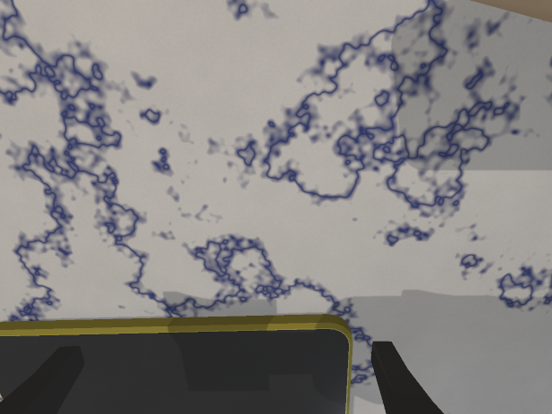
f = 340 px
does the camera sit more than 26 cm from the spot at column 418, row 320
no
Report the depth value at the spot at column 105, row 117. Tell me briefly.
Around 11.6 cm.
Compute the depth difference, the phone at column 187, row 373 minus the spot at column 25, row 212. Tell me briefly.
2.2 cm farther.
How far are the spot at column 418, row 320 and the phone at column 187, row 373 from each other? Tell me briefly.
I get 10.3 cm.
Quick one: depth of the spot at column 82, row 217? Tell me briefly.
Its depth is about 13.2 cm.
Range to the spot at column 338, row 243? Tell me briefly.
I'd say 13.5 cm.
